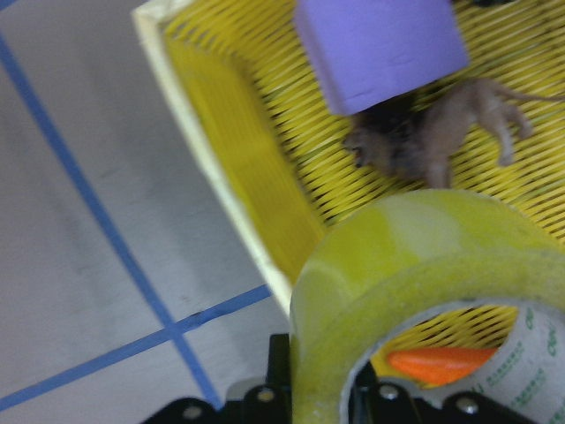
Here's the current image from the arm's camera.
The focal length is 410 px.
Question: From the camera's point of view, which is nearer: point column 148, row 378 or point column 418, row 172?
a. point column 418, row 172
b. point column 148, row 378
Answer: a

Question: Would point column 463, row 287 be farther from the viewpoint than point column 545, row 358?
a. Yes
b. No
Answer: b

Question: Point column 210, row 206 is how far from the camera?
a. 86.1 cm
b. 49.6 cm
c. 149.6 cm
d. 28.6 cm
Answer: d

